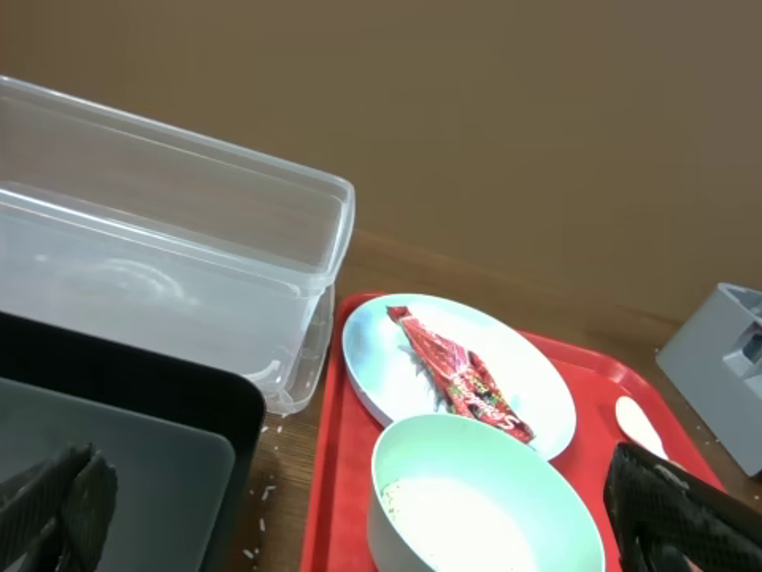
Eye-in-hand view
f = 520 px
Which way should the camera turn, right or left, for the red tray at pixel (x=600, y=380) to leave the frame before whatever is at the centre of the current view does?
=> left
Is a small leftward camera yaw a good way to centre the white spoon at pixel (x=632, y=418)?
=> no
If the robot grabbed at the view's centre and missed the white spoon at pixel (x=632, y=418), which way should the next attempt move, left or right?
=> right
